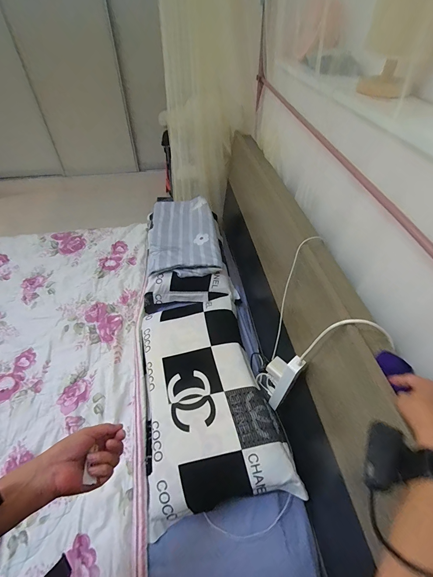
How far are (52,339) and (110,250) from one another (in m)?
0.502

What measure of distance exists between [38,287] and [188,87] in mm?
1150

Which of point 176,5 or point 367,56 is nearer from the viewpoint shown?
point 367,56

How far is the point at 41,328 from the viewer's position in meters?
1.078

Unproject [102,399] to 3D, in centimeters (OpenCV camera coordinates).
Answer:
(-35.4, 34.5, 88.1)

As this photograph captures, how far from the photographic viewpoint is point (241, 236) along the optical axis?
1321 millimetres

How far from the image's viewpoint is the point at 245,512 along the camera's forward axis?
0.689m

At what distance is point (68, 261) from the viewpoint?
1.313 metres

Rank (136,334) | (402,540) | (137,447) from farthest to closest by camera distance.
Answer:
(136,334) → (137,447) → (402,540)

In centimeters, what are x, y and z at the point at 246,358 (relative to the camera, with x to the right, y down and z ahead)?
(9.1, 21.6, 87.7)

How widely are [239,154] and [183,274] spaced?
675 mm

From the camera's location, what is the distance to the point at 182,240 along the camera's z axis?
4.004 ft

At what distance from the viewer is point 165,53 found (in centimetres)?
110.0

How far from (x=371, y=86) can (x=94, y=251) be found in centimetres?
121.1

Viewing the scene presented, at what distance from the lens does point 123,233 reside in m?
1.446

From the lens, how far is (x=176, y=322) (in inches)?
39.49

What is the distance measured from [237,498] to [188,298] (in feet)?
2.195

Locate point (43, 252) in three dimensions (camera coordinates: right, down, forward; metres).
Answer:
(-0.841, -0.175, 1.378)

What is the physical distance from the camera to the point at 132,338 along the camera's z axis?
1.013 metres

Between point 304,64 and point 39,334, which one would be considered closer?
point 304,64

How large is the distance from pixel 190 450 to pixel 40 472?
0.429m

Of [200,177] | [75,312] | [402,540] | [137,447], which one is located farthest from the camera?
[200,177]
